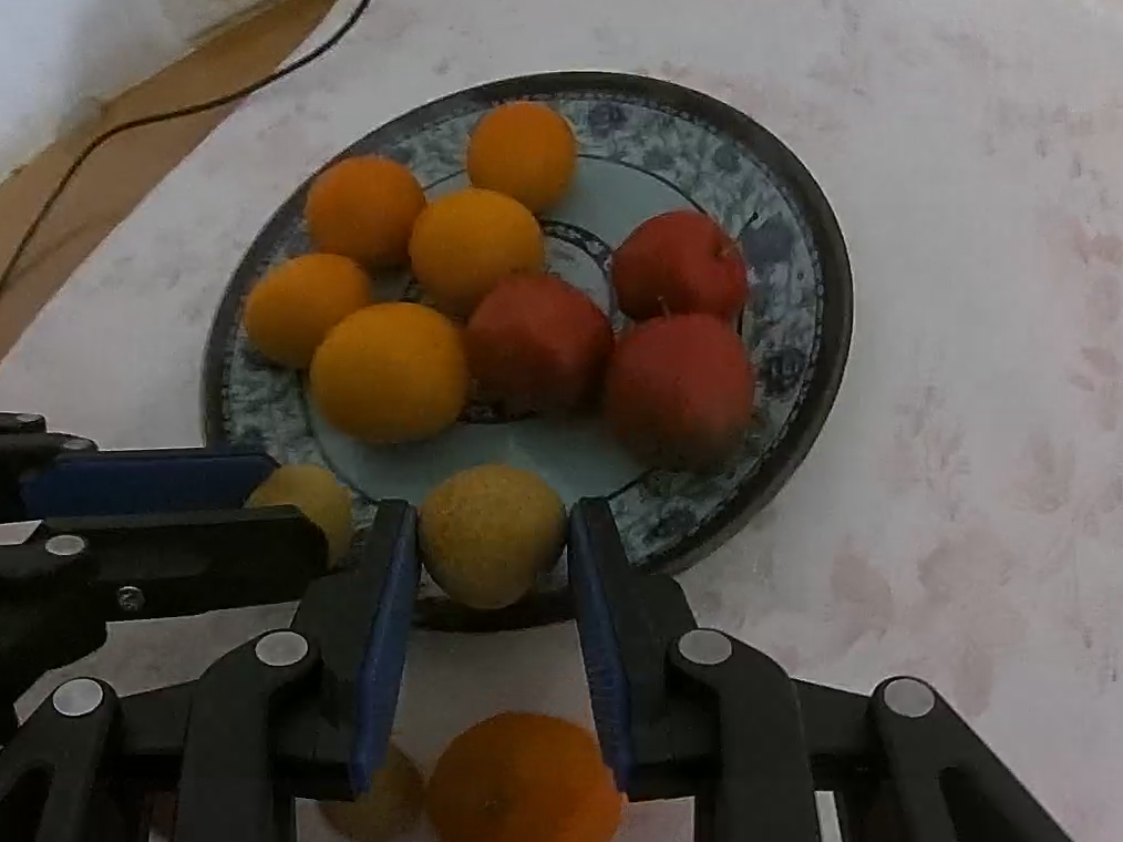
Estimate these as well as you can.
Operator: Planning a pinch grasp: is the red fruit near x=677, y=377 narrower than the 10 mm finger gap? Return a boolean.
Robot: False
Operator: Could a parallel gripper set to 50 mm close around the yellow-green fruit near x=493, y=522? Return a boolean.
Robot: True
Operator: Let me know the depth of the yellow-green fruit near x=493, y=522. Answer in millimetres. A rough figure will do.
Robot: ~112 mm
Operator: Which is nearer to the camera, would you say: the blue patterned plate or the red fruit near x=677, y=377?
Robot: The red fruit
Operator: The yellow-green fruit near x=493, y=522 from the red fruit near x=677, y=377, distance? Answer in millimetres. A rough figure will do.
Robot: ~45 mm
